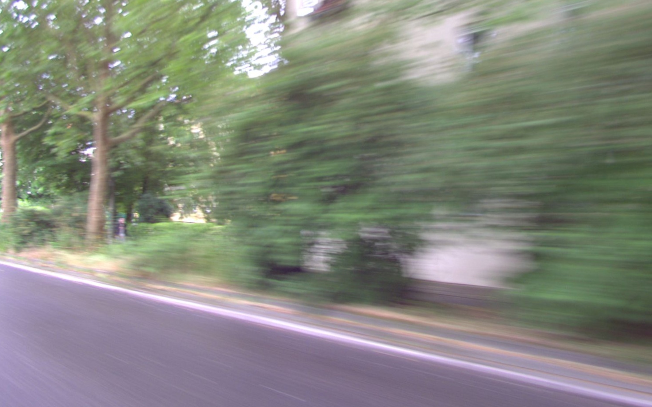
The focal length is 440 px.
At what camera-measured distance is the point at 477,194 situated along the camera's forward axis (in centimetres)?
473

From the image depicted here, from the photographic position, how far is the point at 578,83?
13.6 feet

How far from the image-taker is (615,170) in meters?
3.92

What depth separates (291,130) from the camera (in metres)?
5.77

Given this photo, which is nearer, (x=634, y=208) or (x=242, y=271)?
(x=634, y=208)

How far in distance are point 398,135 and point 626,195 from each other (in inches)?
86.5

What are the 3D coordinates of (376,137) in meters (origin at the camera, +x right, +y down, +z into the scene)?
(0.59, -0.75, 5.28)

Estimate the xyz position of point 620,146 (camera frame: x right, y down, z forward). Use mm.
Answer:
(2405, -459, 3828)

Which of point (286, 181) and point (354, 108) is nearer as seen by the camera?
point (354, 108)

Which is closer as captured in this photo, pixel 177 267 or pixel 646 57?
pixel 646 57

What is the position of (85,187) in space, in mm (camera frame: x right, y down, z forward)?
(-13699, -899, 24173)

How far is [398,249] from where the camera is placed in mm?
5743

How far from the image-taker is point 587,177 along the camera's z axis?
4.12 m

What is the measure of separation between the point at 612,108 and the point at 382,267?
11.5ft

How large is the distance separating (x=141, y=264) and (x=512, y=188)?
7.36 meters

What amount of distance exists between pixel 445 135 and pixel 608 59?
159cm

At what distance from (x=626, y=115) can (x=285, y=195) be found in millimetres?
3785

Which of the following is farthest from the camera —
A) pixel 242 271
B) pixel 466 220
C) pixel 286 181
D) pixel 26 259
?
pixel 26 259

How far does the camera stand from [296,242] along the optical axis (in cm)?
558

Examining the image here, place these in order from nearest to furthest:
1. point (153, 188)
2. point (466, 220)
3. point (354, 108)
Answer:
point (466, 220)
point (354, 108)
point (153, 188)

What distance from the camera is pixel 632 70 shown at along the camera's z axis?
12.3 ft

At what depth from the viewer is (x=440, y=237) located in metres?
4.71

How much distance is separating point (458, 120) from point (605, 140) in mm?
1405
